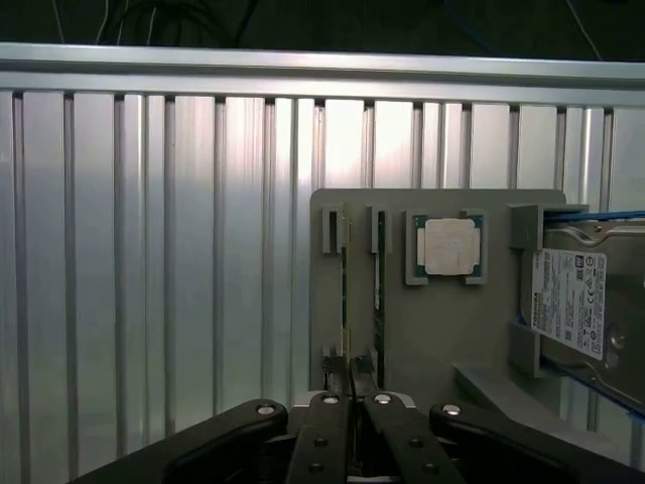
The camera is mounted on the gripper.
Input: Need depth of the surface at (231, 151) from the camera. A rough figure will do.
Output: Roughly 32 cm.
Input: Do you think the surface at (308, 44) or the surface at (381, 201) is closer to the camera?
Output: The surface at (381, 201).
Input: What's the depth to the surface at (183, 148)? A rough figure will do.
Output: Roughly 32 cm.
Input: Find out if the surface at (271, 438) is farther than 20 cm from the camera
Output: No.
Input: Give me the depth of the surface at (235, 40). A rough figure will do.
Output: Roughly 112 cm.
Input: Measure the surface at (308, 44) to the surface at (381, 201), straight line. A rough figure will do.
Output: Roughly 97 cm.
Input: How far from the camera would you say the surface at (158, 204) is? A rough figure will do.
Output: Roughly 32 cm.
